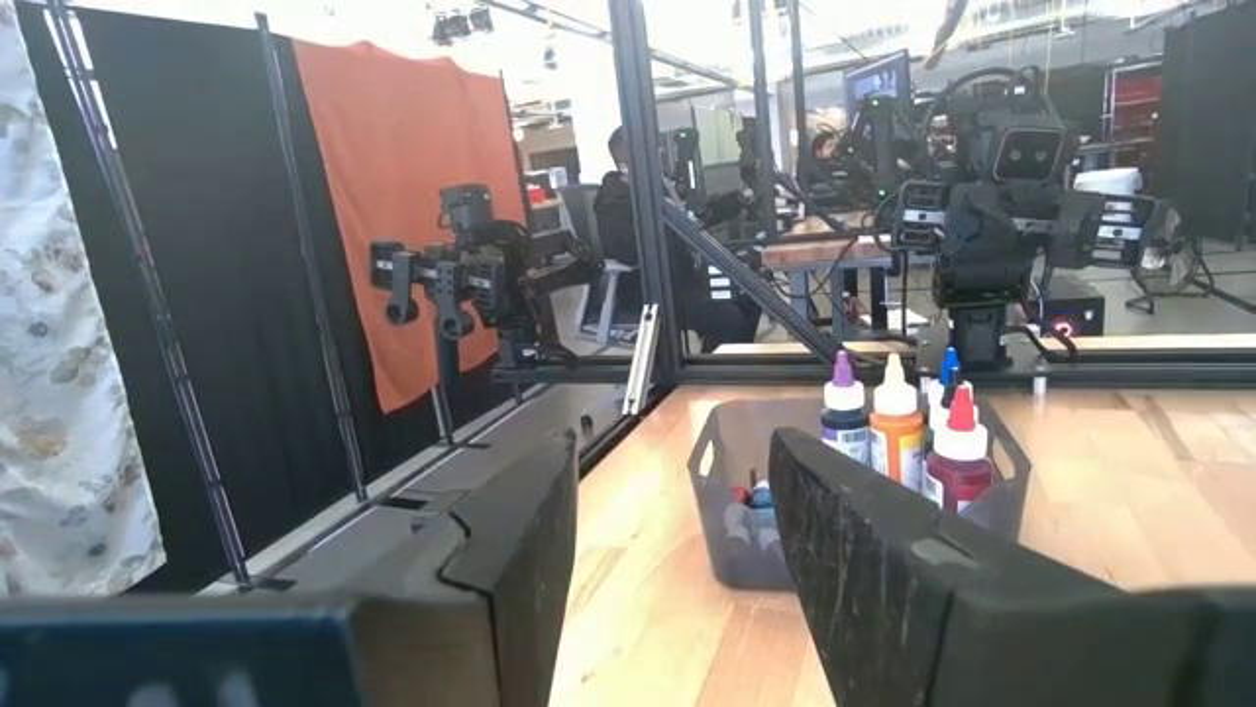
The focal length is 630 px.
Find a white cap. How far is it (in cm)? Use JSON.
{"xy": [895, 399], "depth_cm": 41.7}
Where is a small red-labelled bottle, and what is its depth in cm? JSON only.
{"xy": [956, 464], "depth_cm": 34.6}
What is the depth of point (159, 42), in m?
1.726
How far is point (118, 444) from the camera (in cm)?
160.3
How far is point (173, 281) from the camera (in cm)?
174.5
